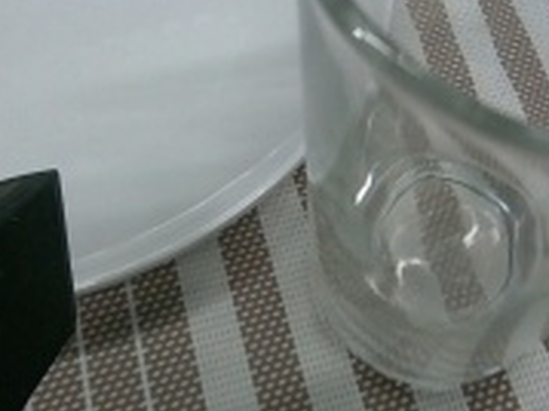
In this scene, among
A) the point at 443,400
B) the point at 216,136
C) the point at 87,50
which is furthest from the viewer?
the point at 87,50

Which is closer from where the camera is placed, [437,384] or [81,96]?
[437,384]

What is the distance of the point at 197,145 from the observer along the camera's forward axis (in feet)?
0.568

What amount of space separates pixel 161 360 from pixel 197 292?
1.8cm

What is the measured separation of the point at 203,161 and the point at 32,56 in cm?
6.4

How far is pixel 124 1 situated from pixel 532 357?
0.150m

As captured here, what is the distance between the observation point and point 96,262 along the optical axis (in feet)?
0.488

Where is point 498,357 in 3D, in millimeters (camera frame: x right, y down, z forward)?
(52, 35, 151)

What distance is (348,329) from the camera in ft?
0.515

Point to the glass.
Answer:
(541, 99)

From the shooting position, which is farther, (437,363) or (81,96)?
(81,96)

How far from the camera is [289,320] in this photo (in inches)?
6.28

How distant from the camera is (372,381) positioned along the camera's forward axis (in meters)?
0.153

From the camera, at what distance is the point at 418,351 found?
0.151 metres

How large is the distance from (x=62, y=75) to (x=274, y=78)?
6.0cm

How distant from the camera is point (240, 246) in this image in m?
0.168

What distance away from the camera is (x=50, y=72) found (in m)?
0.190

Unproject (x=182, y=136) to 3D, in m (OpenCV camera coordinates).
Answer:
(-0.024, -0.018, 0.176)
